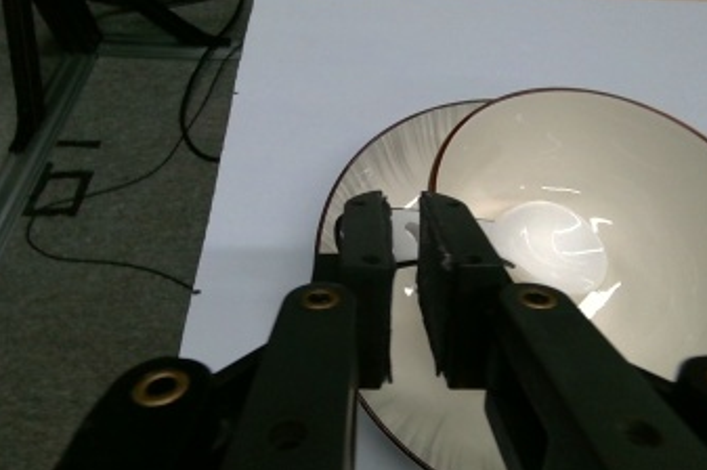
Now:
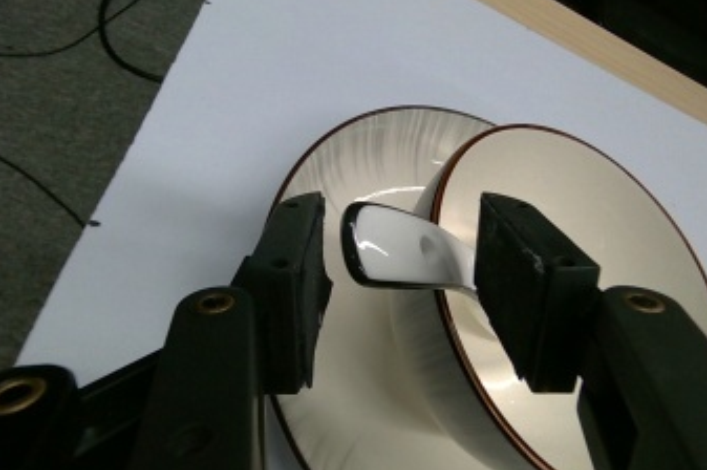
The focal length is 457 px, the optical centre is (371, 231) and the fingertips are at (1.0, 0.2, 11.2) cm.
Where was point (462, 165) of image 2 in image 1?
[448, 156]
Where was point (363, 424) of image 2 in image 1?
[450, 401]
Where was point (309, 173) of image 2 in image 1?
[341, 197]
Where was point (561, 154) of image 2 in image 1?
[550, 109]
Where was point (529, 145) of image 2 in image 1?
[511, 115]
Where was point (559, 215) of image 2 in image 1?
[573, 165]
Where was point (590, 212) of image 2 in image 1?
[604, 153]
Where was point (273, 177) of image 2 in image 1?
[317, 212]
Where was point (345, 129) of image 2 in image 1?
[363, 153]
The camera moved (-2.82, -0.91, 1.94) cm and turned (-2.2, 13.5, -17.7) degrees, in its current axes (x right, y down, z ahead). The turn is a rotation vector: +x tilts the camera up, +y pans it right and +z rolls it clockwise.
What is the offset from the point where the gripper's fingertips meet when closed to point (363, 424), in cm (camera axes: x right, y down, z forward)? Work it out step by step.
Same point in image 1: (450, 401)
Lens distortion: small
Corrected for the turn = (450, 401) rotated by (2.2, -13.5, 17.7) degrees = (291, 381)
Parallax in x = 291 − 363 = -72 px
Pixels from centre = 291 − 371 = -80 px
Depth = (focal length × move right − pixels from centre × move ahead) ÷ parallax = (457 × (-2.82) − (-80) × 1.94) ÷ (-72) = (-1288.74 − (-155.2)) ÷ (-72) = -1133.54 ÷ (-72) = 15.7 cm
Right of the camera = (x − centre x) × depth ÷ focal length = (363 − 371) × 15.7 ÷ 457 = -0.3 cm
Down from the camera = (y − centre y) × depth ÷ focal length = (424 − 231) × 15.7 ÷ 457 = 6.6 cm
From the fingertips = (right, down, depth) − fingertips = (-0.3, 6.6, 15.7) − (1.0, 0.2, 11.2) = (-1.3, 6.4, 4.5) cm
Between the fingers? no
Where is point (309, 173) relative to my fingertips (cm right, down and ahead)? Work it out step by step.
Same point in image 1: (341, 197)
Lens distortion: small
Corrected for the turn = (341, 197) rotated by (2.2, -13.5, 17.7) degrees = (246, 153)
Parallax in x = 246 − 309 = -63 px
Pixels from centre = 246 − 371 = -125 px
Depth = (focal length × move right − pixels from centre × move ahead) ÷ parallax = (457 × (-2.82) − (-125) × 1.94) ÷ (-63) = (-1288.74 − (-242.5)) ÷ (-63) = -1046.24 ÷ (-63) = 16.6 cm
Right of the camera = (x − centre x) × depth ÷ focal length = (309 − 371) × 16.6 ÷ 457 = -2.3 cm
Down from the camera = (y − centre y) × depth ÷ focal length = (173 − 231) × 16.6 ÷ 457 = -2.1 cm
From the fingertips = (right, down, depth) − fingertips = (-2.3, -2.1, 16.6) − (1.0, 0.2, 11.2) = (-3.3, -2.3, 5.4) cm
Between the fingers? no
